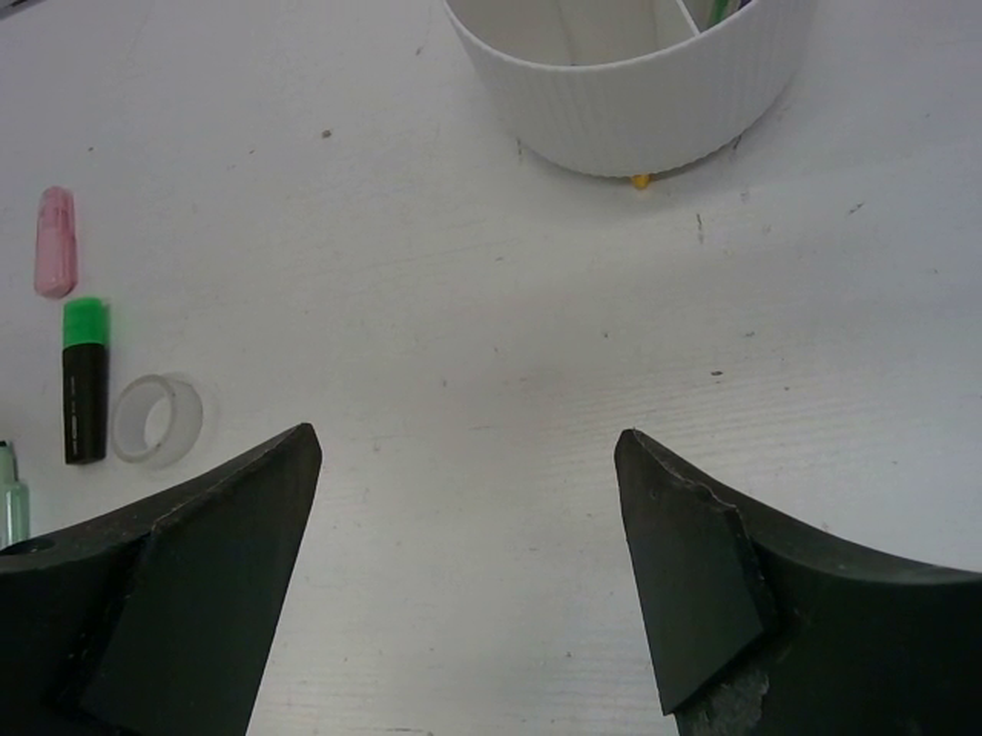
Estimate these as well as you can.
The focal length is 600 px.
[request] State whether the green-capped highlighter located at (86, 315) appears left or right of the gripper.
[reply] left
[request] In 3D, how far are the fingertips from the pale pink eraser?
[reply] about 40 cm
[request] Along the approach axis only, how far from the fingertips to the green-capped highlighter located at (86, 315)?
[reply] about 19 cm
